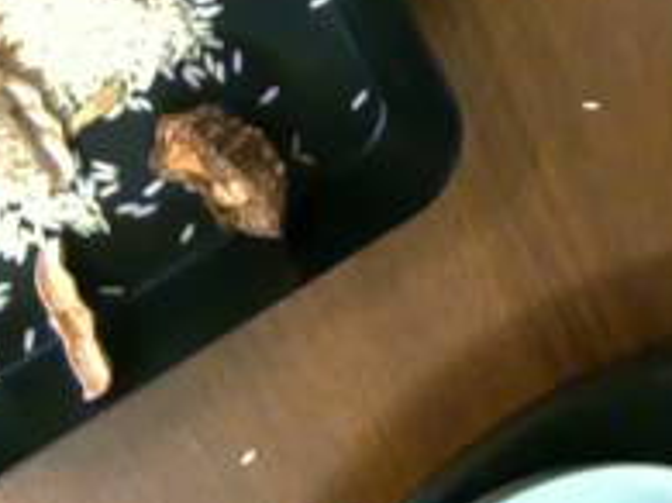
- the spot at (12, 39) depth (from camera) (centimetres): 29.8
- distance from camera to the spot at (377, 277) (centimetres): 35.3
- camera-to-spot at (184, 25) distance (centimetres): 31.2
- farther from camera (the spot at (12, 242) vs the spot at (449, 425)): spot at (449, 425)
